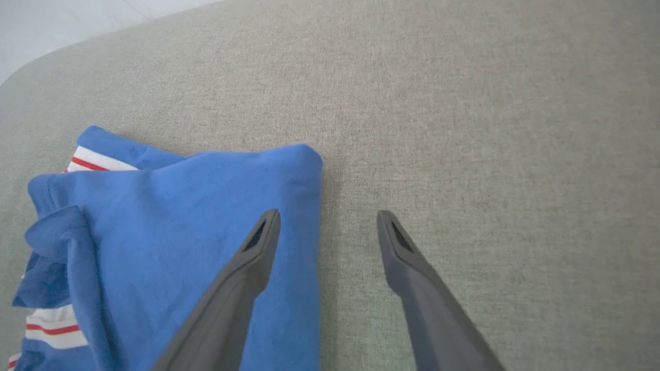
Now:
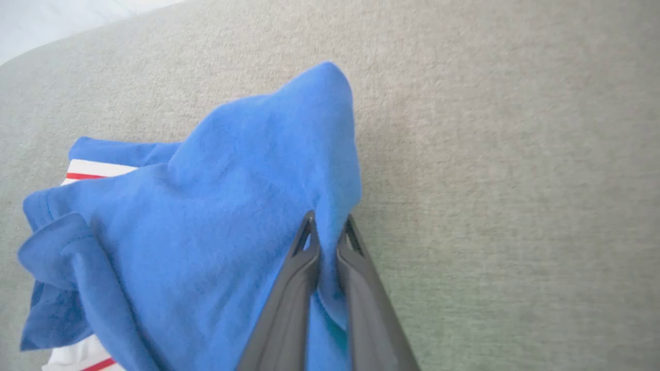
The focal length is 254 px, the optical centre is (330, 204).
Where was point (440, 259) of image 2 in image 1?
[437, 229]
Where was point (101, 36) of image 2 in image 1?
[121, 38]
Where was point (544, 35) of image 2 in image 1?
[532, 33]
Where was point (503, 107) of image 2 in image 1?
[495, 96]
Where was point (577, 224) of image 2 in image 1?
[561, 197]
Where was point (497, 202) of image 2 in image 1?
[489, 178]
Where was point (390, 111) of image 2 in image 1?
[393, 100]
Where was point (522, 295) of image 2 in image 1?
[511, 259]
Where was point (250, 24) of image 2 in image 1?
[264, 26]
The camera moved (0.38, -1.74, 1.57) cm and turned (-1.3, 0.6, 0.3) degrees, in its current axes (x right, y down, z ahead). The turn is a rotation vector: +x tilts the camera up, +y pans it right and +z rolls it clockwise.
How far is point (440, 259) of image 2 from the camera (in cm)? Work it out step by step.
Same point in image 1: (437, 229)
Lens distortion: small
Corrected for the turn = (437, 229) rotated by (1.3, -0.6, -0.3) degrees = (434, 223)
Parallax in y = 223 − 259 = -36 px
Pixels from centre = 223 − 204 = 19 px
Depth = (focal length × move down − pixels from centre × move ahead) ÷ parallax = (254 × (-1.74) − 19 × 1.57) ÷ (-36) = (-441.96 − 29.83) ÷ (-36) = -471.79 ÷ (-36) = 13.1 cm
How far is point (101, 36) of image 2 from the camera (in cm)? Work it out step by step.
Same point in image 1: (121, 38)
Lens distortion: too large to triangulate
Estimated depth ≈ 31.2 cm
